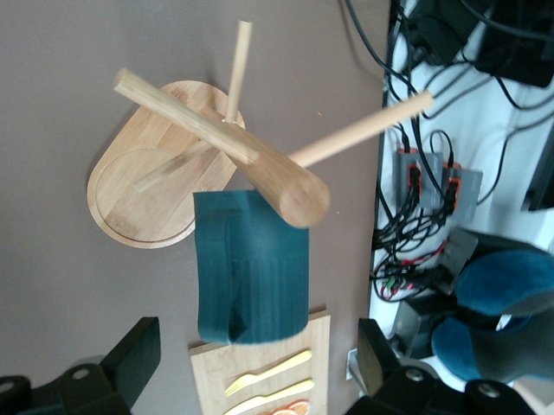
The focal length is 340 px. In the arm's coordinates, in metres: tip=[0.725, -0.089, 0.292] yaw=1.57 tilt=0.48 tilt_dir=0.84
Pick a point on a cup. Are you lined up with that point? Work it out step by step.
Cup: pixel (251, 268)
Spot straight below the gripper: (236, 290)
Error right in the picture ≈ 0.011 m
Error up in the picture ≈ 0.011 m
Picture right, in the arm's axes = (cos(yaw), sin(yaw)) = (cos(1.57), sin(1.57)) = (0.001, 1.000)
Picture up, in the arm's axes = (-sin(yaw), cos(yaw)) = (-1.000, 0.001)
Move = error right × picture right + error up × picture up = 0.011 × (0.001, 1.000) + 0.011 × (-1.000, 0.001) = (-0.011, 0.011) m
Target = tip + move = (0.725, -0.089) + (-0.011, 0.011) = (0.714, -0.078) m
Length of the move = √((-0.011)² + 0.011²) = 0.016 m
Lined up (within 0.02 m)? 0.016 < 0.02, so yes
